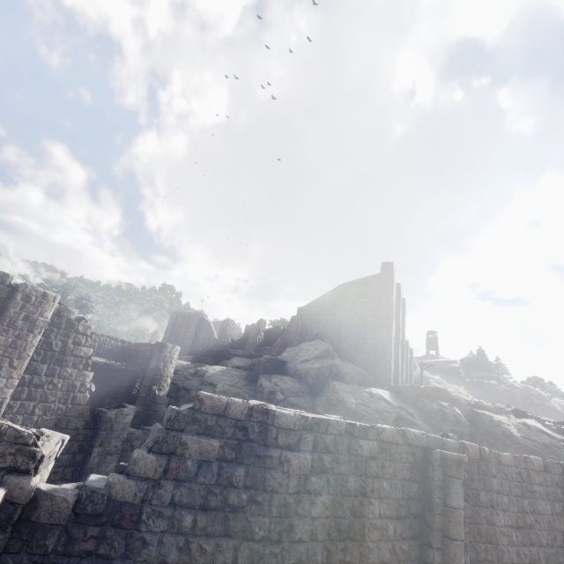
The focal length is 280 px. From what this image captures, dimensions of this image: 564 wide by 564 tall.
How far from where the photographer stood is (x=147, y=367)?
21250mm

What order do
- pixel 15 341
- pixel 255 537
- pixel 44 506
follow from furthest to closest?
1. pixel 15 341
2. pixel 255 537
3. pixel 44 506

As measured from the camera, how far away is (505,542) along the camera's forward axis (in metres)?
8.38

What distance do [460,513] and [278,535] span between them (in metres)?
4.88

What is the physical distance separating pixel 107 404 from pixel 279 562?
2070 centimetres

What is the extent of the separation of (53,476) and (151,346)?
11.1m

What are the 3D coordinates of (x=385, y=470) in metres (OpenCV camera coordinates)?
(2.69, 4.88, 7.31)

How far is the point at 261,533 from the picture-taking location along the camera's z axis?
18.6ft

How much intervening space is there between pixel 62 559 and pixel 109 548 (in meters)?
0.65

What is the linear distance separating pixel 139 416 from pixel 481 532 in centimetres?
1880

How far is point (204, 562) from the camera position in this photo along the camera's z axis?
516 cm

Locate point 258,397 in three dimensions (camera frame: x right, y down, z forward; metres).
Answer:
(-1.69, 8.40, 20.45)

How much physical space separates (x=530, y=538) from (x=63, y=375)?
58.4 feet

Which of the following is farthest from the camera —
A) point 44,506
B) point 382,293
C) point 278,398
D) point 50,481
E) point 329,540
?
point 382,293

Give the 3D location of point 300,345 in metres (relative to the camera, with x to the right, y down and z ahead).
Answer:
(1.71, 6.06, 26.77)

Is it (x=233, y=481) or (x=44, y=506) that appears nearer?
(x=44, y=506)

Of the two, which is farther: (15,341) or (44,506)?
(15,341)

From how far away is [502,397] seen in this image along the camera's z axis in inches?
2427

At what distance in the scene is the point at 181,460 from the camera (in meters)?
5.48

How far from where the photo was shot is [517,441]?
17562mm

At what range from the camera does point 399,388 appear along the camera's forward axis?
21.0 metres

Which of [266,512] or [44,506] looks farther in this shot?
[266,512]

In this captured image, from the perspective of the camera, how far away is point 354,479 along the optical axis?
22.5 feet
